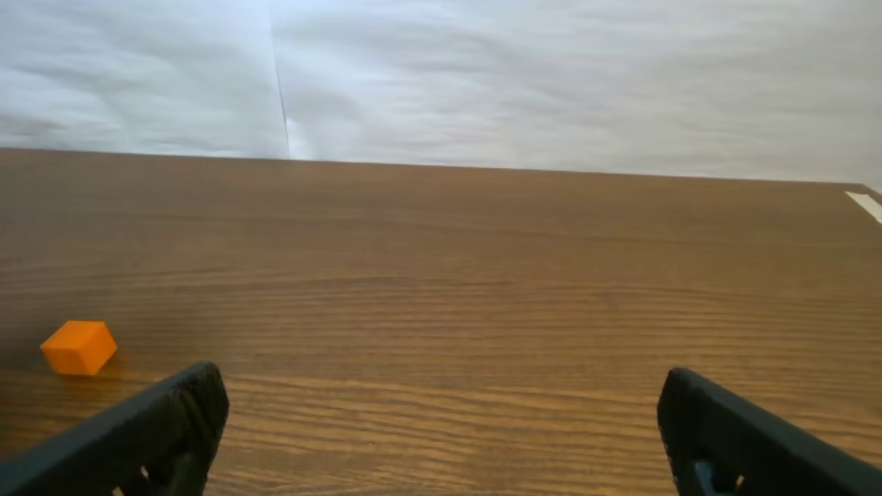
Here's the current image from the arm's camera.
(1) Are my finger tips less than 700 millimeters off from the orange cube? Answer in JSON.
Solution: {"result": true}
